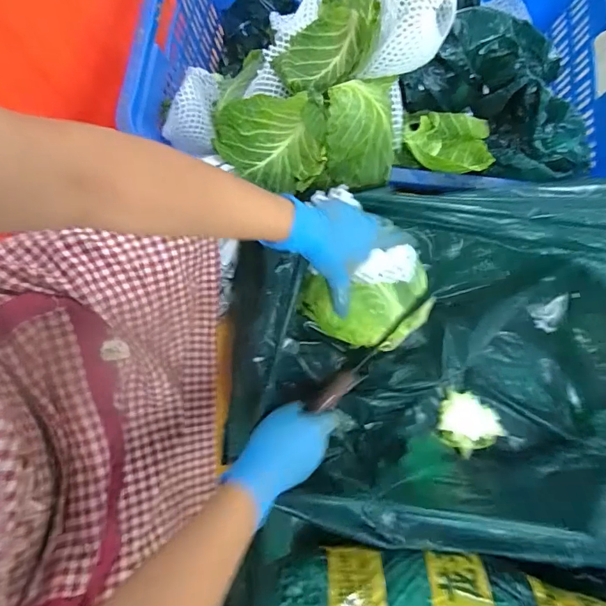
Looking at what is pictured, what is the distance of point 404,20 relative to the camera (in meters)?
0.54

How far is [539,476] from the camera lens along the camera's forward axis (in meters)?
0.51

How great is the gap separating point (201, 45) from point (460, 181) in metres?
0.62

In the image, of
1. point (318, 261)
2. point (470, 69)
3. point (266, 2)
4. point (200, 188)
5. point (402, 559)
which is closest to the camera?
point (200, 188)

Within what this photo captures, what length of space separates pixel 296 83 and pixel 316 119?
12.1 cm

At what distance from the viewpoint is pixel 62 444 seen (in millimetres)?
462

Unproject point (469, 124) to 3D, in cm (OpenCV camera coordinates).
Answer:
(26.6, -28.6, 65.7)

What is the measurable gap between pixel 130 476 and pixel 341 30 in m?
0.70

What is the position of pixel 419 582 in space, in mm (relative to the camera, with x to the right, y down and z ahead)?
(117, 273, 466)

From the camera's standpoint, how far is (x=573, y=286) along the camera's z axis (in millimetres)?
569

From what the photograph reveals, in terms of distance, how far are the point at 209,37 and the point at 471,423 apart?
90.3cm

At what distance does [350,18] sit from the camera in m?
0.65

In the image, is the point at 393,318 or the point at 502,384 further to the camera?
the point at 502,384

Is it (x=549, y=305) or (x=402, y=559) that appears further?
(x=549, y=305)

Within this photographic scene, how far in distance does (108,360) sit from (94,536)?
0.540 feet

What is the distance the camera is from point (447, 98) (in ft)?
2.34

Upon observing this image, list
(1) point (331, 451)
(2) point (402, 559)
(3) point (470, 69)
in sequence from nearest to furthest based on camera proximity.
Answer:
(2) point (402, 559) → (1) point (331, 451) → (3) point (470, 69)

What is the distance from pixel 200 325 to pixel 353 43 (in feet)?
1.63

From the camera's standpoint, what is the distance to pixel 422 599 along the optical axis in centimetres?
45.7

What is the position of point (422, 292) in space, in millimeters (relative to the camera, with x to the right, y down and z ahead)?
(139, -15, 504)

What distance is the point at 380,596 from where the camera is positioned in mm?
461

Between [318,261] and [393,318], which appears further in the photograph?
[393,318]

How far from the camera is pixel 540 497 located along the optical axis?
0.49m
